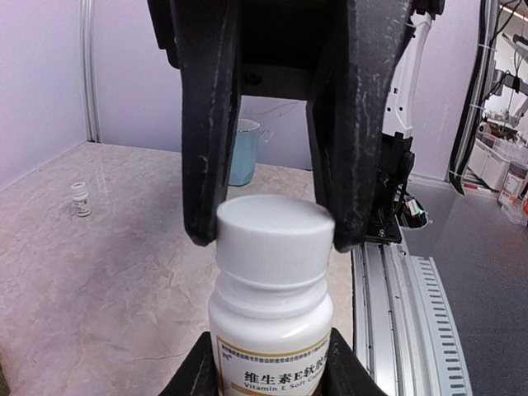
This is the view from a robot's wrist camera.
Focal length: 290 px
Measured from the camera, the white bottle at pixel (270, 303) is 6.0 cm away.
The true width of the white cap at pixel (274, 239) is 2.5 cm.
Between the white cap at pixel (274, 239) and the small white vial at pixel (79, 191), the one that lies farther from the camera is the small white vial.
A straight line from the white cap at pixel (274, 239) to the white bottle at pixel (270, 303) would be 1.5 cm long.
